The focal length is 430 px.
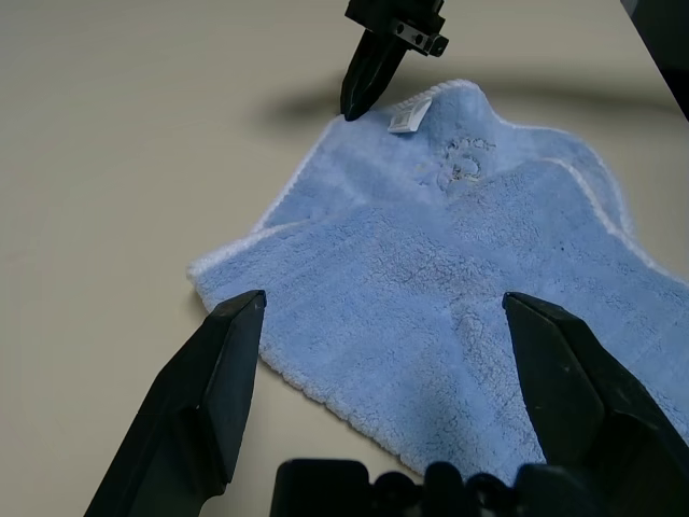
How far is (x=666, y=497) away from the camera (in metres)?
0.063

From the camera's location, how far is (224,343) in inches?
3.64

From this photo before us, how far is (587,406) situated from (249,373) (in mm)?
76

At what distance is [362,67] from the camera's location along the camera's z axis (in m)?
0.278

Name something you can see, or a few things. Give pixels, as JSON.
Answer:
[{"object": "towel", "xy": [462, 281]}]

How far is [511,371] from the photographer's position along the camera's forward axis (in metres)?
0.174

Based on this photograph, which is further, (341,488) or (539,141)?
(539,141)

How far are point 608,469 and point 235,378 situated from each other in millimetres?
74

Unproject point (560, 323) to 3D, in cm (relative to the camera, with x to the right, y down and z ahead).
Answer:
(4.6, 1.3, 9.1)

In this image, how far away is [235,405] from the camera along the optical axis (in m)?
0.095

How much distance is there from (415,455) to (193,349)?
4.07 inches

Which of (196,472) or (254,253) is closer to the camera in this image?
(196,472)

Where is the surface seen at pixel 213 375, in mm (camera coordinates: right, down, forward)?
(-26, 22, 83)

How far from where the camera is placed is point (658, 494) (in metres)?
0.063

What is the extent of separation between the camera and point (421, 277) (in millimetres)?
206

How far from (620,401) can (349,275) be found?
0.146 metres

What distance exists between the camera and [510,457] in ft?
0.513

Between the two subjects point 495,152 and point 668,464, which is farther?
point 495,152
